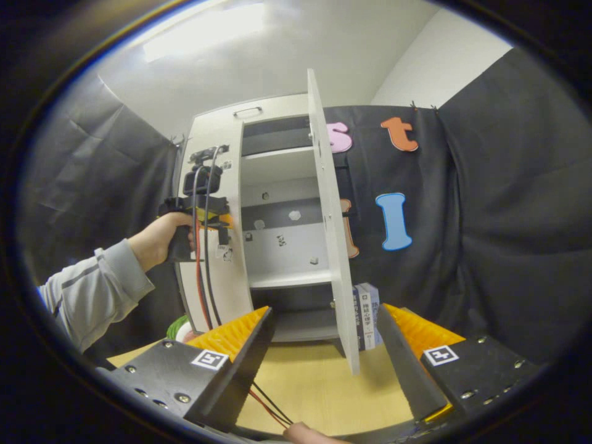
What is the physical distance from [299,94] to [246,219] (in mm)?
671

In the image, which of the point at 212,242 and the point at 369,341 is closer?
the point at 212,242

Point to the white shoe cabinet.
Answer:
(272,185)

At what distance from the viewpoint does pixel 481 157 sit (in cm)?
58.5

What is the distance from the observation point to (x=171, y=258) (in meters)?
0.27

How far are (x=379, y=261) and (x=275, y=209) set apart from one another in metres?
0.55

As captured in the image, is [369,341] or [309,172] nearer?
[369,341]

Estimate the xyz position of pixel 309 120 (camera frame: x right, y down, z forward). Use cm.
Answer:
(3.8, -44.1, 66.5)

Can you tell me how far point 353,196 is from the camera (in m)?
0.83

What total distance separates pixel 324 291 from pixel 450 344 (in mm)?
797

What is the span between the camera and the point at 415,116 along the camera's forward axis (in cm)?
90.4

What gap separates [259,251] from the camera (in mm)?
883

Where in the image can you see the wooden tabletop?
(322, 382)

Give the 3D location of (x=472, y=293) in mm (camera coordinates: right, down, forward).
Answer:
(871, 410, 629)

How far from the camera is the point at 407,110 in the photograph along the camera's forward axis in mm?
923

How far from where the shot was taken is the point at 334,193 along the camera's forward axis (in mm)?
297

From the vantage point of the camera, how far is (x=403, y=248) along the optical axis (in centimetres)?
81.4

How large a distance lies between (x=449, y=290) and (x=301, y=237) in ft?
2.79

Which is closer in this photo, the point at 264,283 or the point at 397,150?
the point at 264,283
